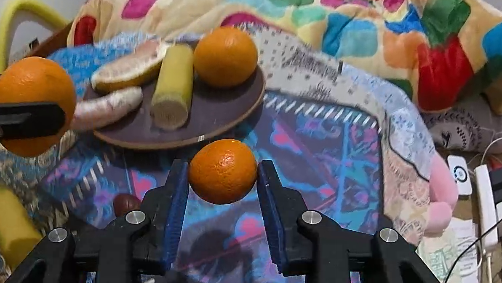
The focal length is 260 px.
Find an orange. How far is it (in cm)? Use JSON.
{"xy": [222, 171], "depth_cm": 11.0}
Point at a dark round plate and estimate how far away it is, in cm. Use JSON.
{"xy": [217, 110], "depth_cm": 24.5}
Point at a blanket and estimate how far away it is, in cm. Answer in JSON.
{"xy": [411, 30], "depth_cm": 43.8}
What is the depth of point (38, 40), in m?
1.152
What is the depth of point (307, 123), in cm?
23.6
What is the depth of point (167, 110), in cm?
22.0
